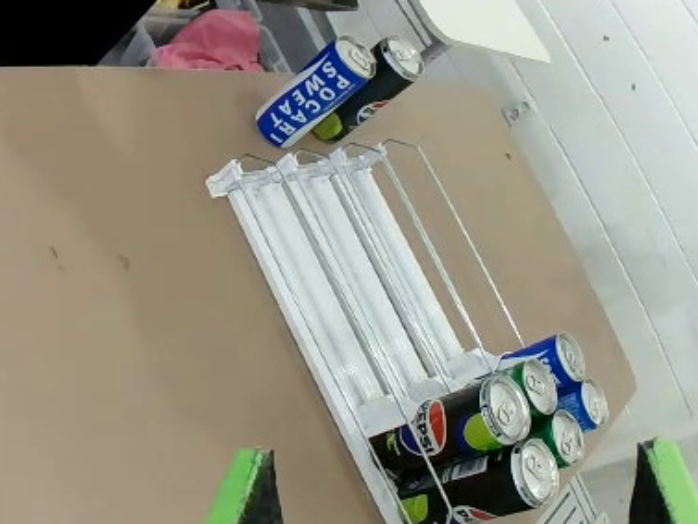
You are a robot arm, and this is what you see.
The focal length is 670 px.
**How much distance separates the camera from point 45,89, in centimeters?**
50.9 cm

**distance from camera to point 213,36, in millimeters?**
1690 mm

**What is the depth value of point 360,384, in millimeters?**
608 mm

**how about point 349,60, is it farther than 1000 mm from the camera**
No

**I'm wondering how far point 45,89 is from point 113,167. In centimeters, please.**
9.0 cm

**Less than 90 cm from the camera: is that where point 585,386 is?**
Yes

